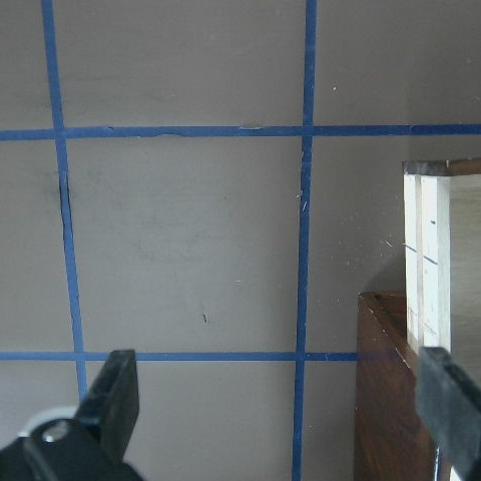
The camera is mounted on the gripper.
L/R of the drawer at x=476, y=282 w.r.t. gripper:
right
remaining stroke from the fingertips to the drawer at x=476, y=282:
19 centimeters
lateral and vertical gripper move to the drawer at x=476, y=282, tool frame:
right: 16 centimeters / down: 3 centimeters
